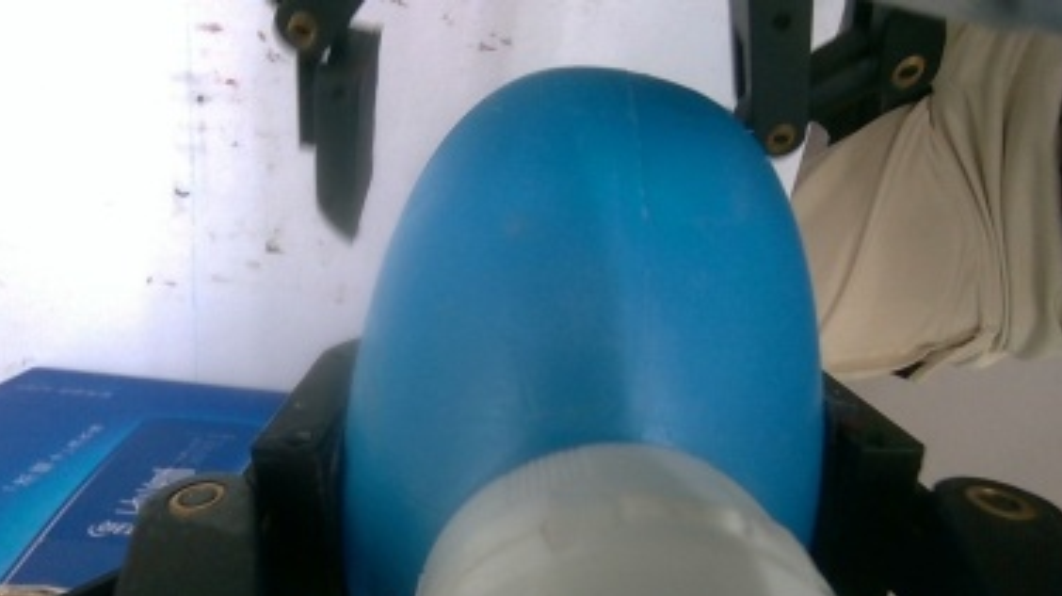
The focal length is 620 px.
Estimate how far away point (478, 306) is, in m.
0.074
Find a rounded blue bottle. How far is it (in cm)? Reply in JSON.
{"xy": [591, 314], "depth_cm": 7.2}
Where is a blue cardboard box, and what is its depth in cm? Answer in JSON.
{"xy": [29, 470], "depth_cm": 24.6}
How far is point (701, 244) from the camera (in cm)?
7.6
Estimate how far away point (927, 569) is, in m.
0.069
